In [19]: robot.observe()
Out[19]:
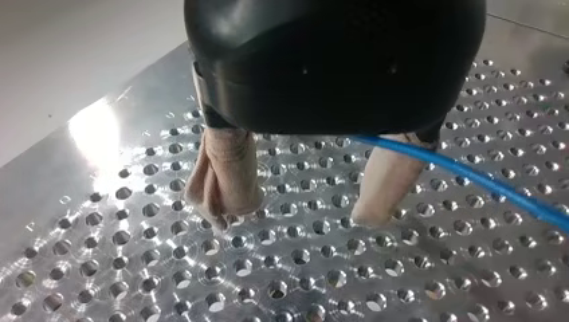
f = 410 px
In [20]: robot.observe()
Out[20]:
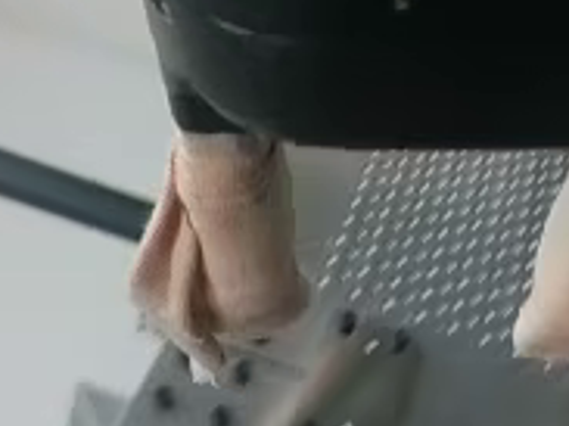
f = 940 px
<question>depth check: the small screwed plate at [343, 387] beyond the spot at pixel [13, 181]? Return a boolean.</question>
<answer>False</answer>
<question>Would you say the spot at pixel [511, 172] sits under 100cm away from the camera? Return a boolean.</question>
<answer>True</answer>
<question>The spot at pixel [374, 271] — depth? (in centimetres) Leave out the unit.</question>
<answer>56.3</answer>
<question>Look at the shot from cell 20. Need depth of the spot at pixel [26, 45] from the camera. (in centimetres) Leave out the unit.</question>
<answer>182.3</answer>
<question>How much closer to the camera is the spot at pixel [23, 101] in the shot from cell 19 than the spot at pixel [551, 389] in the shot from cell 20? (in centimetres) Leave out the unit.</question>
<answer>24.6</answer>
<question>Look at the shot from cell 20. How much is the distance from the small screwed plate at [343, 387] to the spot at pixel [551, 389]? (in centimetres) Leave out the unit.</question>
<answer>12.3</answer>
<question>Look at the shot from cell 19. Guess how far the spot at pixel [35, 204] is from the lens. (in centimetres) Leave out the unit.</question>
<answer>21.7</answer>
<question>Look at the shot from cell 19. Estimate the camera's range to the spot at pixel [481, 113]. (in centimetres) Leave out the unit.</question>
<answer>26.6</answer>
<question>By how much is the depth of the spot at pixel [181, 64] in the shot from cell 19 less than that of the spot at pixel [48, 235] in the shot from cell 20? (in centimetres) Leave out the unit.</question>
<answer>123.3</answer>
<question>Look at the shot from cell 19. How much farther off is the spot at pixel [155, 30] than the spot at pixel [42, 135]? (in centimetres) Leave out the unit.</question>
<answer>7.5</answer>
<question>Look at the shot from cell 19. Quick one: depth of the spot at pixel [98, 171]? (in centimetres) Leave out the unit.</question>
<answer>23.2</answer>
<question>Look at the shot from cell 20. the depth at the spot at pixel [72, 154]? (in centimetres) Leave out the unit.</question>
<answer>162.2</answer>
